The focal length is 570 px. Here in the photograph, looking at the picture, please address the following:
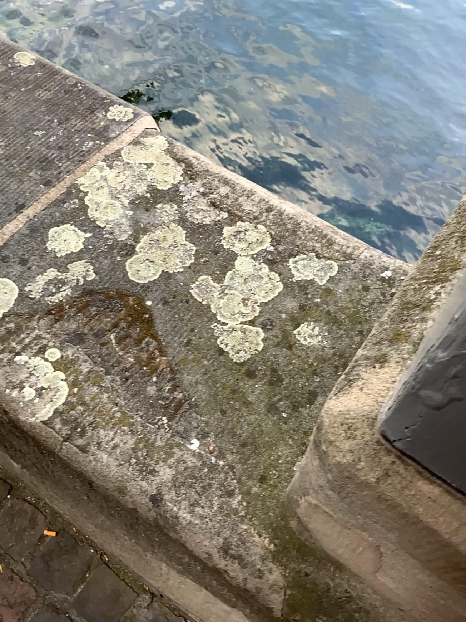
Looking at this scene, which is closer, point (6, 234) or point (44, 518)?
point (6, 234)

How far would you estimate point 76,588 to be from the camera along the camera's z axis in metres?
1.09

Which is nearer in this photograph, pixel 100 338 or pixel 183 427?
pixel 183 427

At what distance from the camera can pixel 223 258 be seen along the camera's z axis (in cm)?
68

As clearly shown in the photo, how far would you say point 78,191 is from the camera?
728 mm

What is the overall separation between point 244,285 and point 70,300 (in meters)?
0.20

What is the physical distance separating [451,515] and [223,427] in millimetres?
284

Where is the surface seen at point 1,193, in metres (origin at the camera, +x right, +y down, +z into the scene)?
(-0.29, -0.15, 0.72)

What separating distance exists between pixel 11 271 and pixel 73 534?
0.70 m

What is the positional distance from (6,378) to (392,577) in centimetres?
41

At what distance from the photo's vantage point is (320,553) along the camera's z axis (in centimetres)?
50

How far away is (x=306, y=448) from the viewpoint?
40 cm

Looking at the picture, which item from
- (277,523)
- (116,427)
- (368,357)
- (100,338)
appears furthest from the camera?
(100,338)

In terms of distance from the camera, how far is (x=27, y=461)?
86cm

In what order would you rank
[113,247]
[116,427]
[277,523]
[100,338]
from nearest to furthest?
[277,523] → [116,427] → [100,338] → [113,247]

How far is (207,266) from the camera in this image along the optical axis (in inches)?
26.5

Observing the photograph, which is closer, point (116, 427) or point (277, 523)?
point (277, 523)

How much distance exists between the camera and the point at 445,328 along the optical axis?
0.27 meters

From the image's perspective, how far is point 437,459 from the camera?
301 mm

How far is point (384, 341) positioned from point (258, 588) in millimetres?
271

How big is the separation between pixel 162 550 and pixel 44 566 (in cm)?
54

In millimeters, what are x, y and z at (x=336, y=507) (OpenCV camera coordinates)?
(72, 138, 405)

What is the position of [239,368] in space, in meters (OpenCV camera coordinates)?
(0.01, 0.06, 0.61)
